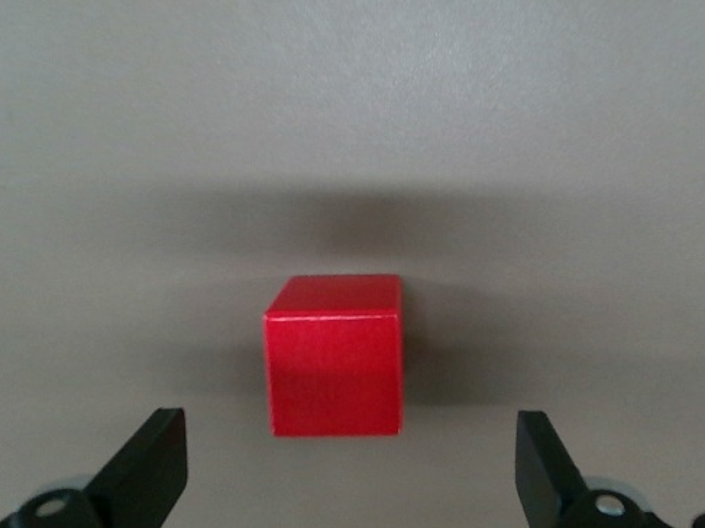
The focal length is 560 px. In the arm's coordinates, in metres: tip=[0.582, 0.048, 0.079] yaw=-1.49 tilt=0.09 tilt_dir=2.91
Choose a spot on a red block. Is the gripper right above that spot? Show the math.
Red block: pixel (333, 355)
Spot straight below the gripper: (361, 369)
Error right in the picture ≈ -0.011 m
Error up in the picture ≈ 0.005 m
Picture right, in the arm's axes = (cos(yaw), sin(yaw)) = (cos(-1.49), sin(-1.49)) = (0.081, -0.997)
Picture up, in the arm's axes = (-sin(yaw), cos(yaw)) = (0.997, 0.081)
Move = error right * picture right + error up * picture up = -0.011 * (0.081, -0.997) + 0.005 * (0.997, 0.081) = (0.004, 0.011) m
Goal = tip + move = (0.582, 0.048) + (0.004, 0.011) = (0.586, 0.059) m
Length of the move = sqrt(0.004^2 + 0.011^2) = 0.012 m
Lined up (within 0.02 m)? 0.012 < 0.02, so yes
